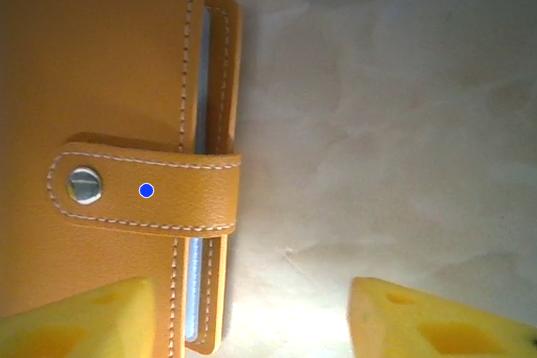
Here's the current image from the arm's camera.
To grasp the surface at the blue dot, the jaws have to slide left.
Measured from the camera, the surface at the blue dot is 4in away.
